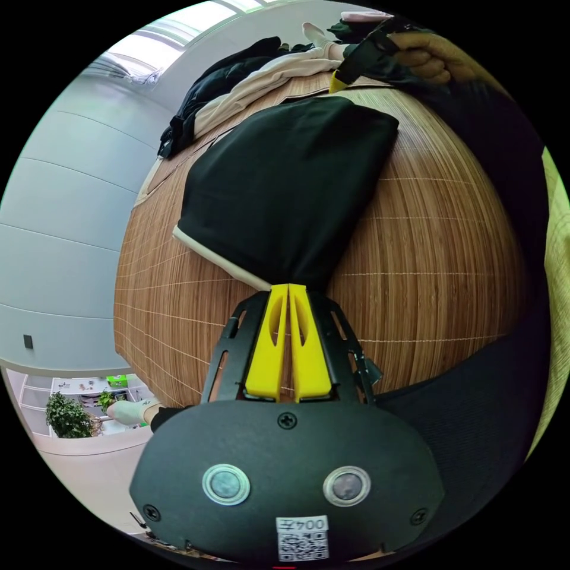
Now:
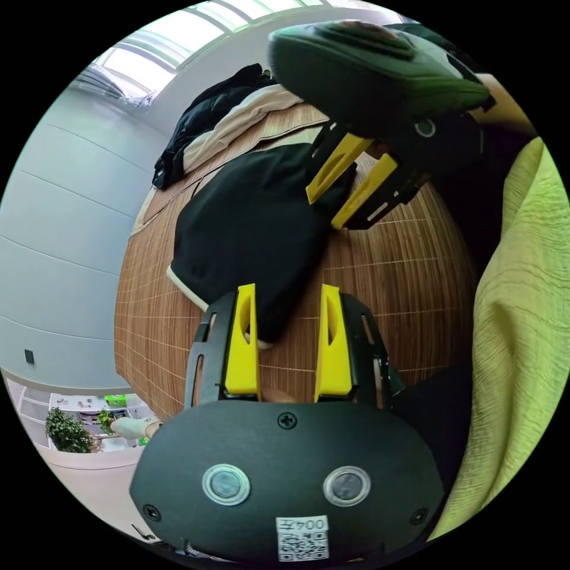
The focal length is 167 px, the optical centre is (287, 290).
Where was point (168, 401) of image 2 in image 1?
[170, 381]
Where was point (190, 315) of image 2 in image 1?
[199, 279]
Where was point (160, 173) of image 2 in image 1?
[167, 143]
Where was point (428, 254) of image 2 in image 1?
[477, 216]
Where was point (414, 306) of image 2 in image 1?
[470, 267]
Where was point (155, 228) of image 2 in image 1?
[161, 194]
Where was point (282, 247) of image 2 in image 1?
[328, 187]
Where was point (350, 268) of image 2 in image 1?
[405, 219]
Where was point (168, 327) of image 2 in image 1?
[172, 295]
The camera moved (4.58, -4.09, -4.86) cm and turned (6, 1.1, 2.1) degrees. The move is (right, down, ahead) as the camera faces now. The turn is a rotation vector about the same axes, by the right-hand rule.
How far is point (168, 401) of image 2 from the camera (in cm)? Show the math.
Match in image 1: (170, 381)
Lens distortion: too large to triangulate
Estimated depth ≈ 33.7 cm
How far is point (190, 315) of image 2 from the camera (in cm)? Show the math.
Match in image 1: (199, 279)
Lens distortion: too large to triangulate
Estimated depth ≈ 33.2 cm
